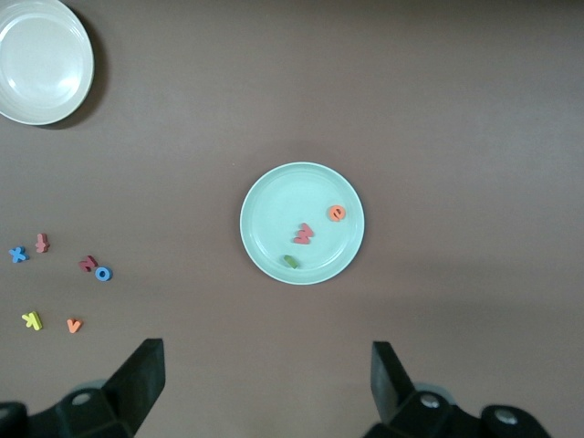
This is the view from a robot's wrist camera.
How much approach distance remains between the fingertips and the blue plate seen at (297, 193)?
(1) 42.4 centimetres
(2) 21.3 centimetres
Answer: (1) 42.4 centimetres
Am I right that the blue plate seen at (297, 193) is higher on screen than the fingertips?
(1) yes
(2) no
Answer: (1) yes
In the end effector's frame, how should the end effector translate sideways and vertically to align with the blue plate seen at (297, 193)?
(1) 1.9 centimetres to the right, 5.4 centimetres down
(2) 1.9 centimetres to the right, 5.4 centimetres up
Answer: (2) 1.9 centimetres to the right, 5.4 centimetres up
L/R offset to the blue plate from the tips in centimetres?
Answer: 1.9 centimetres to the right.
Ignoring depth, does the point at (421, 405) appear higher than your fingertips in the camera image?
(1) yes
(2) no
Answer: (2) no
